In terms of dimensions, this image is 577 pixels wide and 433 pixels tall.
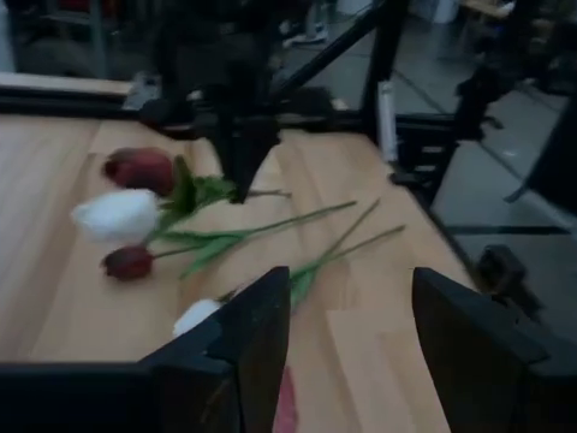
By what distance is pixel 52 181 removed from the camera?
525 millimetres

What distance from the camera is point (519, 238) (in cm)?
207.4

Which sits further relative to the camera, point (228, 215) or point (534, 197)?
point (534, 197)

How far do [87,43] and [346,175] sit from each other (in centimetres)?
336.1

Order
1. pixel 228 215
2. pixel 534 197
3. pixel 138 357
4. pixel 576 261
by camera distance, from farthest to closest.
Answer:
pixel 534 197, pixel 576 261, pixel 228 215, pixel 138 357

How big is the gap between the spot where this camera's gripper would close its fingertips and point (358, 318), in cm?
30.2

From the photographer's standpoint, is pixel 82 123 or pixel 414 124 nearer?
pixel 82 123

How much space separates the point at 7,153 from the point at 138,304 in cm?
35.0

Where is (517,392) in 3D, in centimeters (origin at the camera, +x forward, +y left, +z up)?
(5.8, -3.6, -2.8)

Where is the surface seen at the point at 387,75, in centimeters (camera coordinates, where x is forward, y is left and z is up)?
(71.1, -18.5, 26.2)

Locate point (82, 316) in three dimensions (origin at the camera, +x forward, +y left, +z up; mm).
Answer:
(363, 184, -90)

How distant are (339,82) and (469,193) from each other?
1497 mm

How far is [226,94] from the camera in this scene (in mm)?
344

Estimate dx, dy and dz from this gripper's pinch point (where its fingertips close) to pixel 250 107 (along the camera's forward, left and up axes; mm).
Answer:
(252, 53, 119)

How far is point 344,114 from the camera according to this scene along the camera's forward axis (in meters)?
0.794

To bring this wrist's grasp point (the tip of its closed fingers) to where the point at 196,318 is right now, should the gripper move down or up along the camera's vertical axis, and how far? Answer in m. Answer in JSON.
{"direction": "down", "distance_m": 0.067}

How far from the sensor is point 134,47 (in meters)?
3.277

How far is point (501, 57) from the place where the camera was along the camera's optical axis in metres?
0.718

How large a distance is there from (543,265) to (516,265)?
185.6cm

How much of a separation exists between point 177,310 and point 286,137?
1.389ft

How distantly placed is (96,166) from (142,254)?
235mm

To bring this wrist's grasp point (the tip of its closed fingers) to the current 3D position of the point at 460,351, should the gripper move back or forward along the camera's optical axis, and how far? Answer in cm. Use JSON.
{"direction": "back", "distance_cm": 3.2}

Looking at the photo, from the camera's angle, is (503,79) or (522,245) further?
(522,245)

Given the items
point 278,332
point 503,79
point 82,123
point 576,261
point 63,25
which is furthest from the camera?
point 63,25

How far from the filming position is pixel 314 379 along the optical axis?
13.16 inches

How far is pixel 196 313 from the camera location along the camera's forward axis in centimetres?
34.1

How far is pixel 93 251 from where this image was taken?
42.9cm
